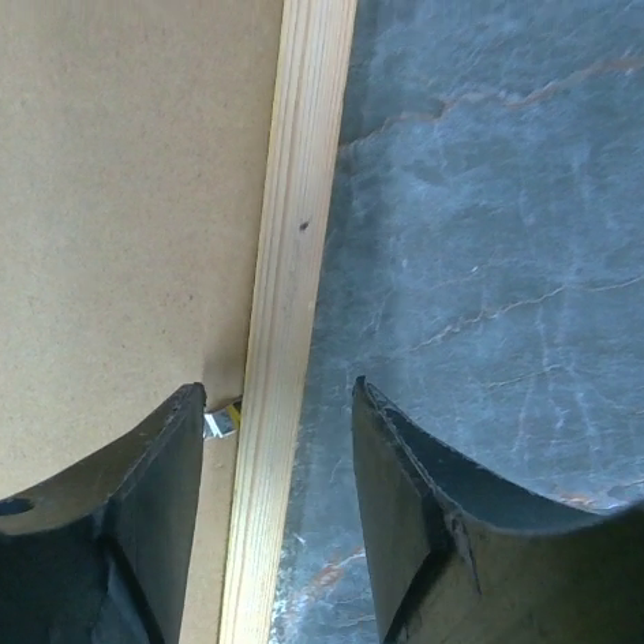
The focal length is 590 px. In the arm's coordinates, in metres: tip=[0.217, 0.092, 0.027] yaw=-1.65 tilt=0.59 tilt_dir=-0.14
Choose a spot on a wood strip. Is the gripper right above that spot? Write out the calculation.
Wood strip: pixel (296, 173)
Going straight down, the gripper lands at: (276, 385)
Offset right in the picture ≈ 0.005 m
Offset up in the picture ≈ 0.054 m
Picture right, in the arm's axes = (cos(yaw), sin(yaw)) = (cos(-1.65), sin(-1.65)) = (-0.079, -0.997)
Picture up, in the arm's axes = (-sin(yaw), cos(yaw)) = (0.997, -0.079)
Move = offset right · picture right + offset up · picture up = 0.005 · (-0.079, -0.997) + 0.054 · (0.997, -0.079) = (0.053, -0.009) m
Goal = tip + move = (0.217, 0.092) + (0.053, -0.009) = (0.270, 0.083) m
Length of the move = √(0.053² + (-0.009)²) = 0.054 m
Lined up (within 0.02 m)? 0.054 ≥ 0.02, so no
